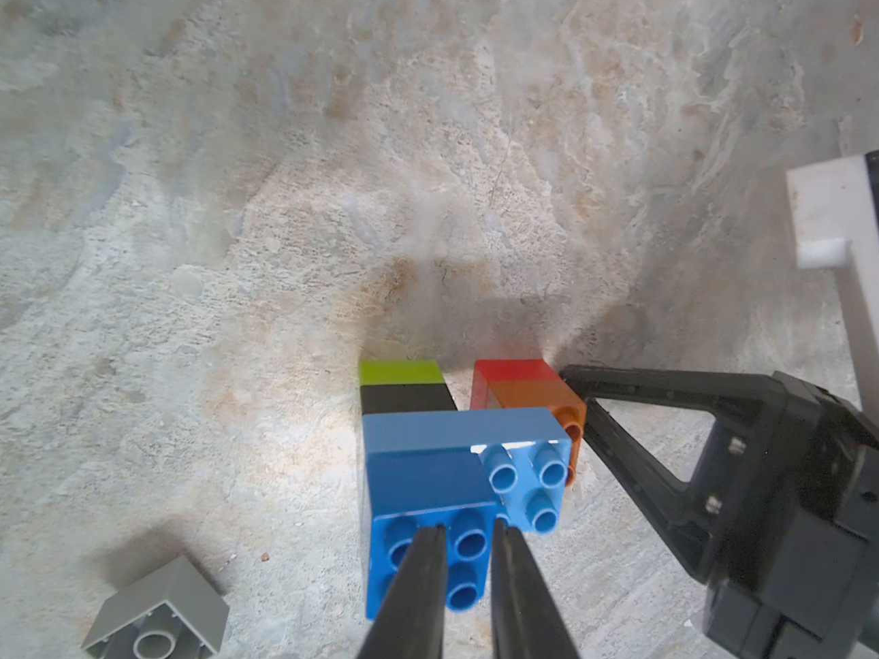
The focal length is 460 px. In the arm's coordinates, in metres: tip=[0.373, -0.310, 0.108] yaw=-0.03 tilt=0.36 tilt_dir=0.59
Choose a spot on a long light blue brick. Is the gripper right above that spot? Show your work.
Long light blue brick: pixel (459, 428)
Spot straight below the gripper: (433, 442)
Error right in the image ≈ 0.010 m
Error up in the image ≈ -0.002 m
Image right, in the arm's axes = (cos(yaw), sin(yaw)) = (cos(-0.03), sin(-0.03)) = (1.000, -0.030)
Image up, in the arm's axes = (-sin(yaw), cos(yaw)) = (0.030, 1.000)
Move = error right × image right + error up × image up = 0.010 × (1.000, -0.030) + (-0.002) × (0.030, 1.000) = (0.010, -0.002) m
New position = tip + move = (0.373, -0.310) + (0.010, -0.002) = (0.383, -0.312) m
Length of the move = √(0.010² + (-0.002)²) = 0.010 m
Lined up (within 0.02 m)? 0.010 < 0.02, so yes
